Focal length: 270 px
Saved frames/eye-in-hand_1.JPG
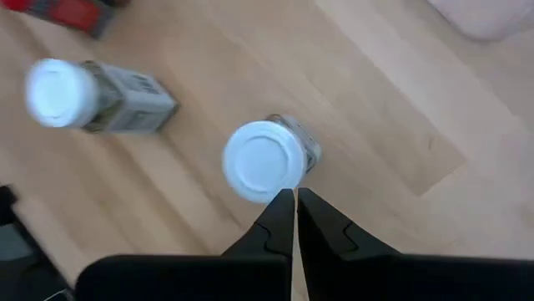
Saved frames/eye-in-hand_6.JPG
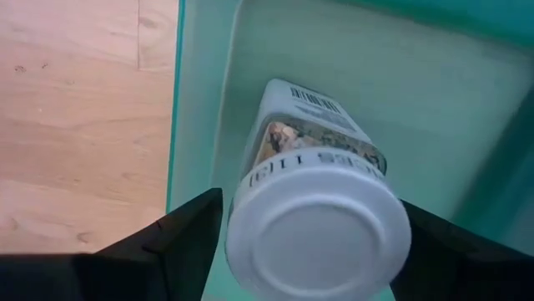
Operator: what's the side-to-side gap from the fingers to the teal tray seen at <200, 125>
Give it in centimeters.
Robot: Something like 5.3 centimeters left.
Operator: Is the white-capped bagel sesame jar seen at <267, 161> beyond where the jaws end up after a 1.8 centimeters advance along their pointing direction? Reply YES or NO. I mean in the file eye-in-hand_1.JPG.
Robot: YES.
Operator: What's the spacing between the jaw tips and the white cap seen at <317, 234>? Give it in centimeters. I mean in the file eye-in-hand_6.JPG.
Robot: approx 4.4 centimeters
